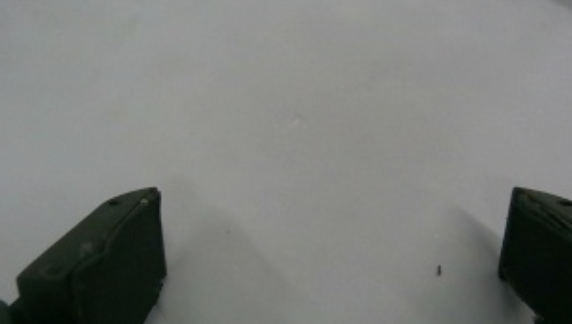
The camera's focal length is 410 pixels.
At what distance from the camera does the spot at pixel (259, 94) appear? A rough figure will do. 5 inches
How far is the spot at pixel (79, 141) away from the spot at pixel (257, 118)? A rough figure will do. 2 inches
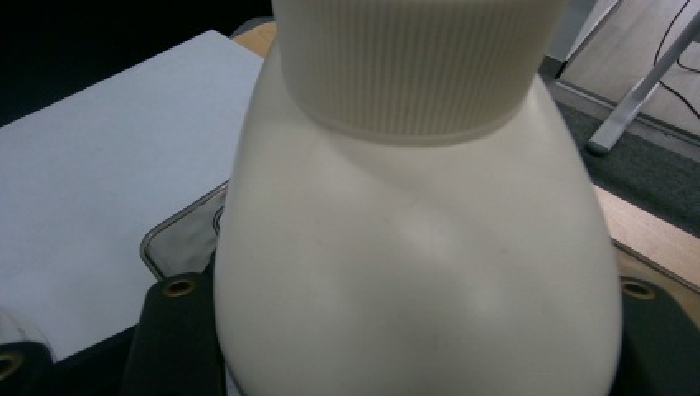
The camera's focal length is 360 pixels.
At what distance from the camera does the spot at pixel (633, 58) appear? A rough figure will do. 58 inches
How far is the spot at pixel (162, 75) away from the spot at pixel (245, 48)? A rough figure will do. 4 inches
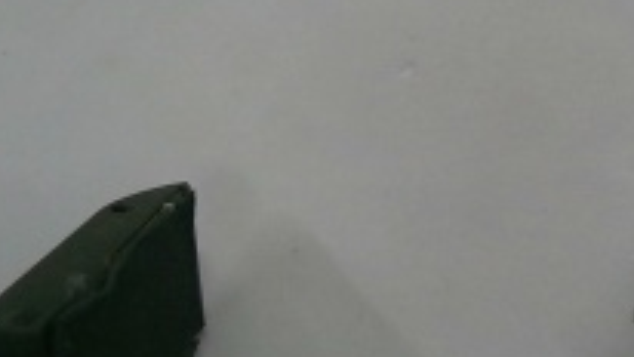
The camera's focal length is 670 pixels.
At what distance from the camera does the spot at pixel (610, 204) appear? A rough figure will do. 4 inches
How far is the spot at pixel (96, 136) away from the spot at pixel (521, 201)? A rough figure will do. 3 inches
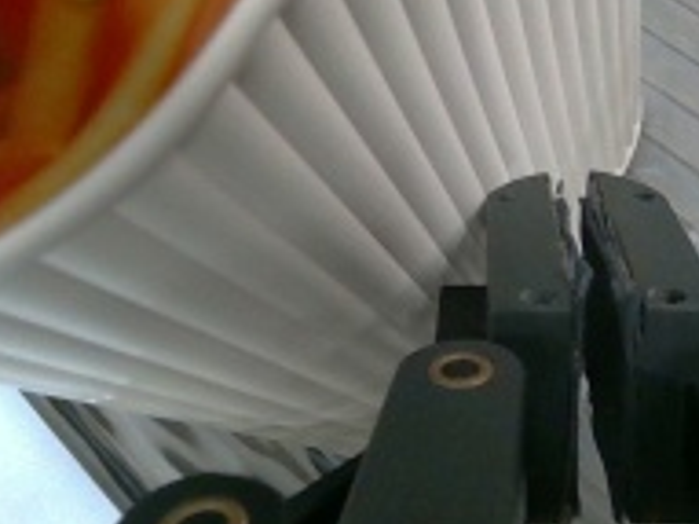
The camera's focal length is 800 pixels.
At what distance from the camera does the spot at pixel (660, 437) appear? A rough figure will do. 3 inches
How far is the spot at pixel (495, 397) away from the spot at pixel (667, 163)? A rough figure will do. 4 inches
